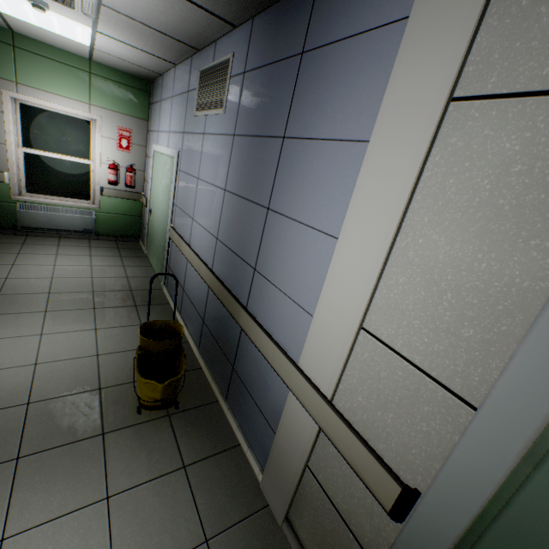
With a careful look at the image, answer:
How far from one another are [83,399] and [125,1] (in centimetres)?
353

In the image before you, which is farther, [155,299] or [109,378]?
[155,299]

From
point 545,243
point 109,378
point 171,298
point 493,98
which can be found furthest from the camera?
point 171,298

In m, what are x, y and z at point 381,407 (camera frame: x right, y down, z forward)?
(0.50, 0.61, 1.27)

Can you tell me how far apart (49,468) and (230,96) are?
10.7 feet

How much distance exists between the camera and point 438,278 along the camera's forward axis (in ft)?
3.50

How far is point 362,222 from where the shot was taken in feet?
4.33

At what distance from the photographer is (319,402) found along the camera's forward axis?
152 cm

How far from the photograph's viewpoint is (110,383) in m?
2.64

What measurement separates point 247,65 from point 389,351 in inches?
96.2

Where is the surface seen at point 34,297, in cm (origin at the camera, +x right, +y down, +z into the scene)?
(-315, 30, 360)

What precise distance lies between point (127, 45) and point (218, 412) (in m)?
4.60

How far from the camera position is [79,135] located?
208 inches

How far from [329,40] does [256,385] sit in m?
2.32

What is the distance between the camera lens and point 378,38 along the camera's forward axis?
1.27m

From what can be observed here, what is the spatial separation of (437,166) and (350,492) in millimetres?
1608

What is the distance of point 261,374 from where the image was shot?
2121mm

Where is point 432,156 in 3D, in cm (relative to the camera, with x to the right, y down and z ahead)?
(62, -46, 108)

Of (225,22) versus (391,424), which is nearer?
(391,424)

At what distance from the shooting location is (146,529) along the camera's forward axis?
1703mm

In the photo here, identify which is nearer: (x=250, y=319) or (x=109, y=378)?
(x=250, y=319)

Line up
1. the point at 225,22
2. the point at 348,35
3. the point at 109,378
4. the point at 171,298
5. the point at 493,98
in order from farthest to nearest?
the point at 171,298 → the point at 109,378 → the point at 225,22 → the point at 348,35 → the point at 493,98

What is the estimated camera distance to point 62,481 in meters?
1.83
